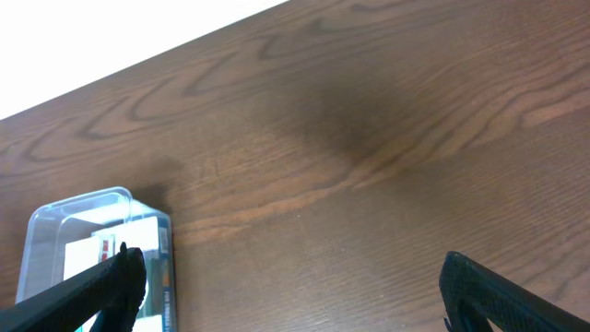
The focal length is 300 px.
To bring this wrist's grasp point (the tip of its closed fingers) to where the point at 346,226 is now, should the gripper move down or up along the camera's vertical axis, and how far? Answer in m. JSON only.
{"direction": "down", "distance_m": 0.042}

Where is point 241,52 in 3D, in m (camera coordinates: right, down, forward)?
(-0.085, -0.188, 0.497)

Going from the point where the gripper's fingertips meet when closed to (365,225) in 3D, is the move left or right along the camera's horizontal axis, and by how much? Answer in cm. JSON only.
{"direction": "right", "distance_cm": 9.0}

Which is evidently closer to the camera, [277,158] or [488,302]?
[488,302]

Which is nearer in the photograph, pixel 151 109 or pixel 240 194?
pixel 240 194

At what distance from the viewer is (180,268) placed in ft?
1.296

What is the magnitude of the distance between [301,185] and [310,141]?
6.5cm

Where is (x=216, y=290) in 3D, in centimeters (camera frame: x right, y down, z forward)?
(-9.6, 15.8, 37.6)

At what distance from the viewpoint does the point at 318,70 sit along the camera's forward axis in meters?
0.456

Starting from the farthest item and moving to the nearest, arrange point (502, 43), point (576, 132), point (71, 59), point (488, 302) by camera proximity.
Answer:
point (71, 59)
point (502, 43)
point (576, 132)
point (488, 302)

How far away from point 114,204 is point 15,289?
0.235m

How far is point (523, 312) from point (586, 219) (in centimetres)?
37.8

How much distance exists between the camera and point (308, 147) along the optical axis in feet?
1.367

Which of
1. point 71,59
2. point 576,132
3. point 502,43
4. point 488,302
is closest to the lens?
point 488,302

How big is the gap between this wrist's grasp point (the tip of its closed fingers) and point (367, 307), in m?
0.285

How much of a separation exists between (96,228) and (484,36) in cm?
60.5

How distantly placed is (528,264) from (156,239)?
16.97 inches

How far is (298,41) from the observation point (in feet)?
1.580

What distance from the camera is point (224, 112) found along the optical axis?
1.522 feet

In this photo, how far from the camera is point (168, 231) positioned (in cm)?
40.4

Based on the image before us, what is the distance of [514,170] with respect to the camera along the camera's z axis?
353mm

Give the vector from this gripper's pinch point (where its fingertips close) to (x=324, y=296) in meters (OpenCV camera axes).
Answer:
(0.037, 0.119, 0.254)

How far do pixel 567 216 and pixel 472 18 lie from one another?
0.293 m

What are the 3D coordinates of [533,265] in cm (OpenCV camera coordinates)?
(25.9, 10.8, 31.8)

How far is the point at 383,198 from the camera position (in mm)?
373

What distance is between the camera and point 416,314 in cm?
32.4

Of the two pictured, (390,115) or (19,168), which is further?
(19,168)
